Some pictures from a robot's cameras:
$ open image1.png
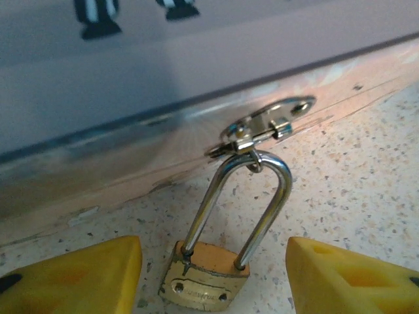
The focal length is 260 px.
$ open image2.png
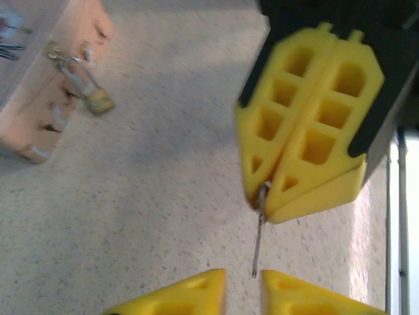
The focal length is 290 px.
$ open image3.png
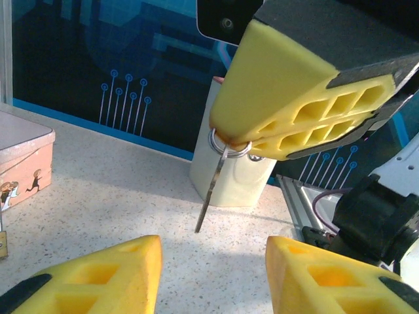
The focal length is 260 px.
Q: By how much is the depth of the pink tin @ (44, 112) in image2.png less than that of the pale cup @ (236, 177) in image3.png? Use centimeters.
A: 8.4 cm
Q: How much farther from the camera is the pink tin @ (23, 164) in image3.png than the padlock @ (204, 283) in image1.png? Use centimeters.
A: 21.3 cm
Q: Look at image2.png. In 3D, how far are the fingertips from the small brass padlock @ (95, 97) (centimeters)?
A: about 36.4 cm
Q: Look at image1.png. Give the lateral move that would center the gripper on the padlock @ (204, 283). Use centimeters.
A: 0.3 cm left
